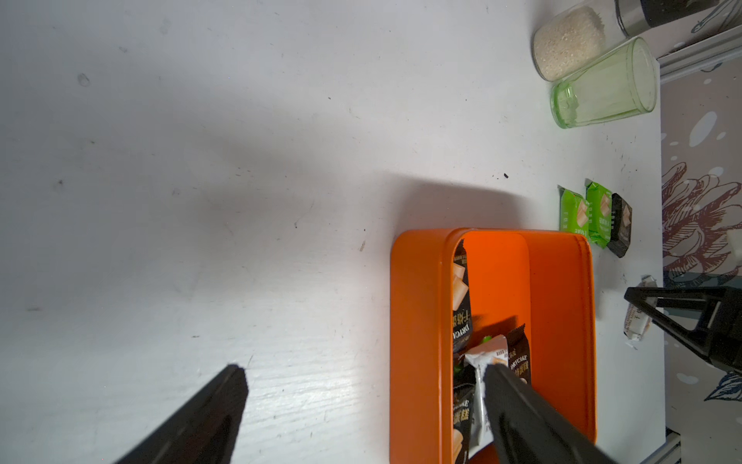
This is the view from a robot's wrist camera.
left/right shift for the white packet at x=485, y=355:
3.6 in right
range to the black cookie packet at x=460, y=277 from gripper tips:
4.8 in
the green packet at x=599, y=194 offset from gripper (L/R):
12.5 in right
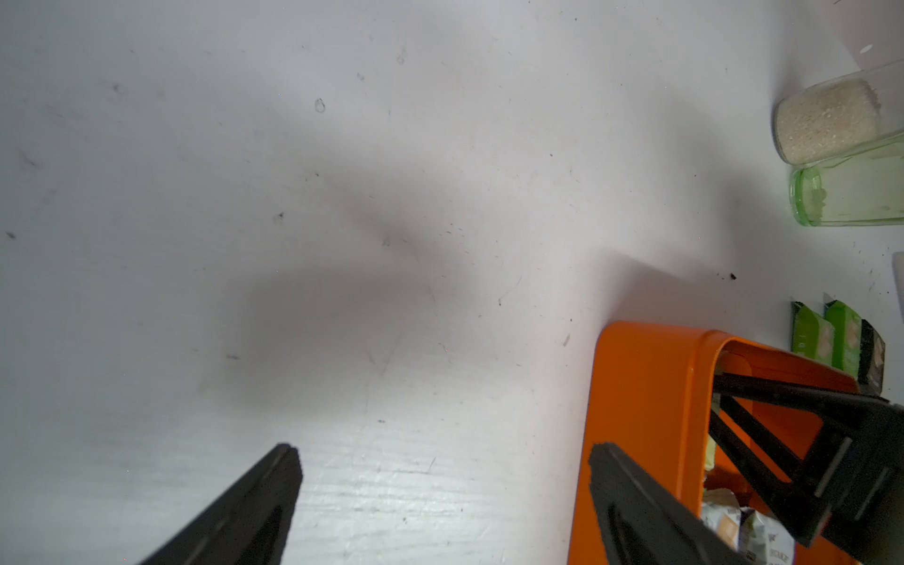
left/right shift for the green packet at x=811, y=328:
13.3 in right
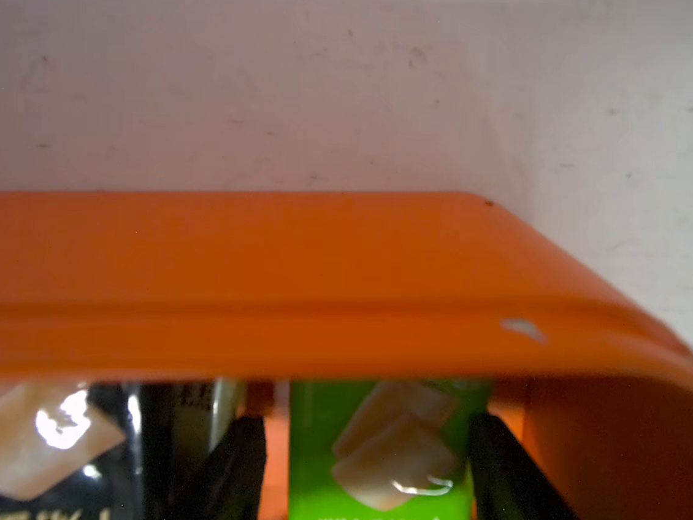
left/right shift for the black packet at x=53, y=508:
2.1 in left
